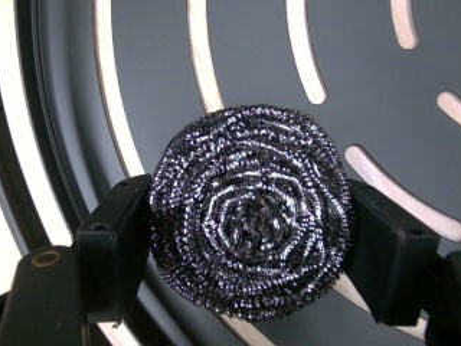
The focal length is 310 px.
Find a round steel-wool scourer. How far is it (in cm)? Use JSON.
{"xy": [251, 203], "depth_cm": 6.8}
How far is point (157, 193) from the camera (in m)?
0.075
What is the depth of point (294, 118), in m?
0.072
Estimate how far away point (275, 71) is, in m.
0.127
